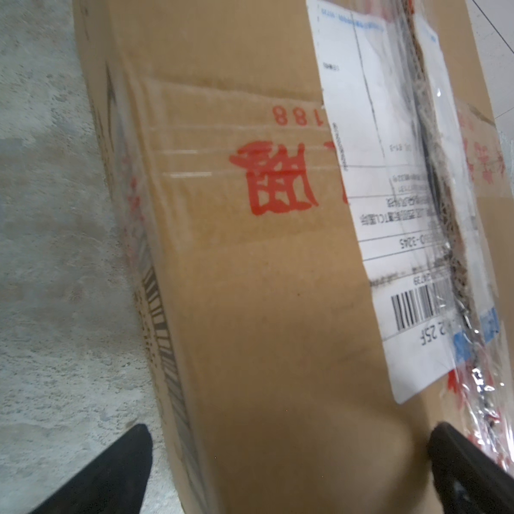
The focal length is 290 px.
1. Measured only along the gripper's pointing direction, how far away from the fingertips is the printed barcode, in cm?
2.3 centimetres
2. Measured only along the gripper's pointing direction, how far away from the fingertips is the white shipping label located at (x=364, y=82), in cm?
6.0 centimetres
3. What horizontal-and-vertical displacement aligns the gripper with the box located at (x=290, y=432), in cm?
0.1 centimetres to the right and 2.3 centimetres up
4. gripper to the printed barcode: go left or go right?
Right
5. Along the gripper frame's vertical axis, how far is the printed barcode from where the gripper points, in cm?
3.4 centimetres up
